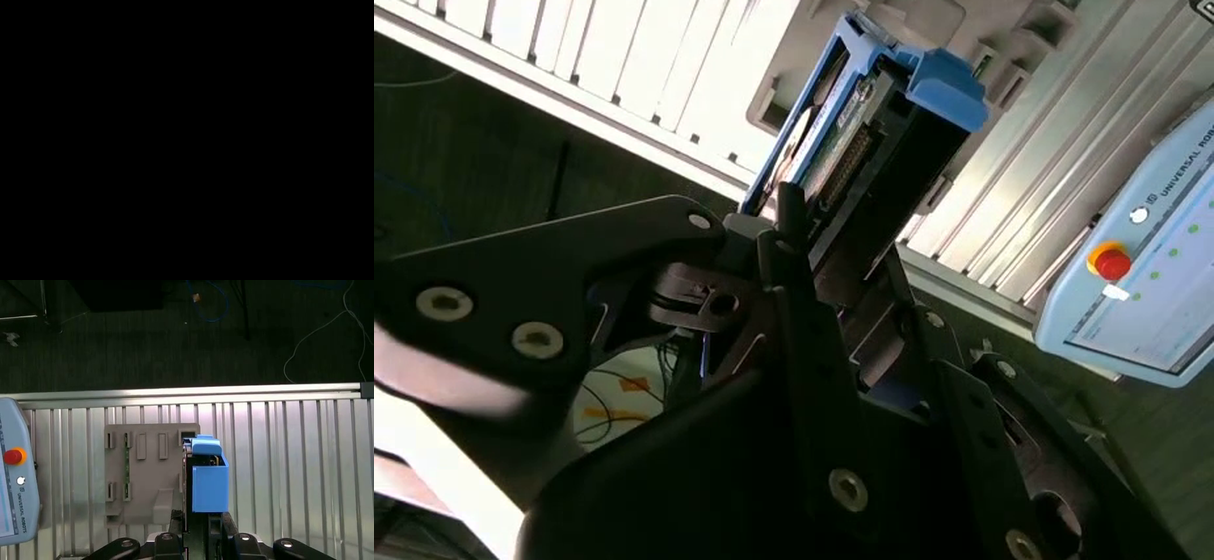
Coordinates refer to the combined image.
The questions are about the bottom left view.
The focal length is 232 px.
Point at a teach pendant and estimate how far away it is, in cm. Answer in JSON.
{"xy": [14, 484], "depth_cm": 45.8}
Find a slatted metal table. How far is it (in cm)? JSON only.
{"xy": [292, 473], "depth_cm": 51.5}
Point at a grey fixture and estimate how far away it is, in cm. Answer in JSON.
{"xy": [147, 479], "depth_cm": 49.7}
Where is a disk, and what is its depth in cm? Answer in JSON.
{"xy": [209, 484], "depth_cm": 12.1}
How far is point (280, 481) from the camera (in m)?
0.514
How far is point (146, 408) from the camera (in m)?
0.510
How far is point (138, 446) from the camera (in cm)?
49.0
